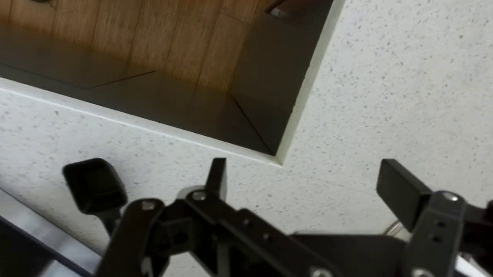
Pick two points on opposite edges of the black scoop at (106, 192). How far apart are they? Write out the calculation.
Physical size ≈ 4.7 cm
Edge pixels: (77, 206), (123, 184)
Size in the image = √((123 − 77)² + (206 − 184)²) = 51 px
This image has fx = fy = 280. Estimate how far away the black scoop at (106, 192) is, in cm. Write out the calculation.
Depth = focal length × physical size / size in the image = 280 × 4.7 / 51 = 25.8 cm
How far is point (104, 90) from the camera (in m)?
0.460
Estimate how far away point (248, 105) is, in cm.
69.6
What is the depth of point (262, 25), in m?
0.856
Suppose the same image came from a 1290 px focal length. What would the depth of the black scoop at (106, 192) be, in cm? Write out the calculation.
Depth = focal length × physical size / size in the image = 1290 × 4.7 / 51 = 118.9 cm
